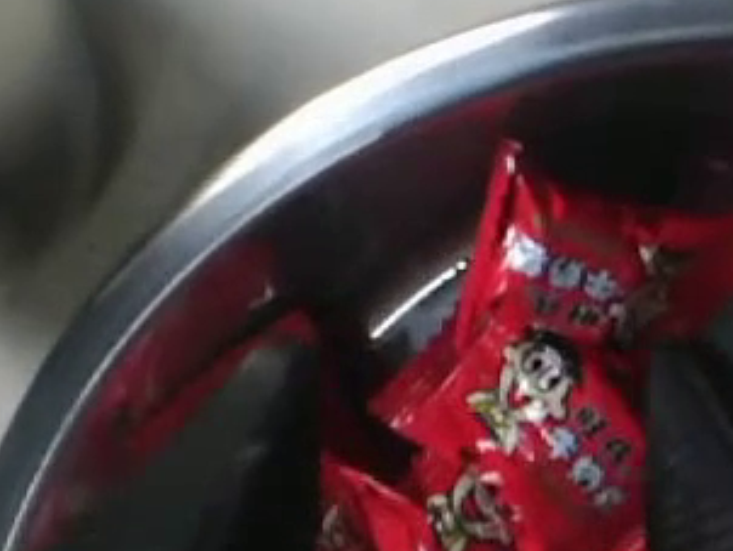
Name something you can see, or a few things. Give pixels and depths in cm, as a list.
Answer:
- red candy [535, 452]: 15.9 cm

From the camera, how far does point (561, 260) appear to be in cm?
14.8

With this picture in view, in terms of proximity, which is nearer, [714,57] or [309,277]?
[714,57]

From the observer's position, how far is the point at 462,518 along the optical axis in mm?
163

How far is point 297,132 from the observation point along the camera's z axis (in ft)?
0.46

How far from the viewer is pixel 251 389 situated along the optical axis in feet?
0.35

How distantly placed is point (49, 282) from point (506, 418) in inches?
3.42

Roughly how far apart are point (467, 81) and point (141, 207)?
0.271ft

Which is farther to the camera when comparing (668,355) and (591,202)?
(591,202)

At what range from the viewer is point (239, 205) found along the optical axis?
146 mm

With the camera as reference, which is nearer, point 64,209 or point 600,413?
point 600,413

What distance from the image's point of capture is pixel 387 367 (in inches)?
6.88

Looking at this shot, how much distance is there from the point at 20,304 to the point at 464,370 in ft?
0.28

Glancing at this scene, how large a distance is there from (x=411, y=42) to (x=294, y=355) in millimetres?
73

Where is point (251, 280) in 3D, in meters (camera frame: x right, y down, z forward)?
(-0.015, 0.000, 0.158)

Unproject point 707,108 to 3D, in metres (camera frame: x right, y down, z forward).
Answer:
(0.040, -0.019, 0.135)

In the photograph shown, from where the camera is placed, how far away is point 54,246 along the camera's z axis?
0.20m

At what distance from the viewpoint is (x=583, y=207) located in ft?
0.48
